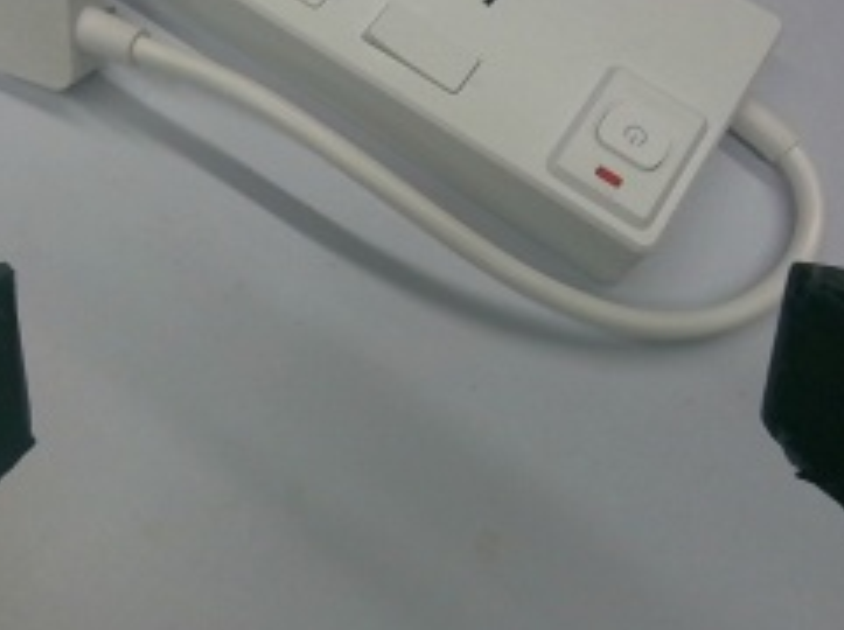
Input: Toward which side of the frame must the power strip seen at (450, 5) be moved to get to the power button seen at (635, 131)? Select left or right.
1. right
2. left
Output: 1.
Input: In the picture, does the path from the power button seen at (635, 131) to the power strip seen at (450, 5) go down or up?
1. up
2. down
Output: 1.
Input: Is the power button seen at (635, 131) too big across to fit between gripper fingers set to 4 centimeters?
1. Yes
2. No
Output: 2.
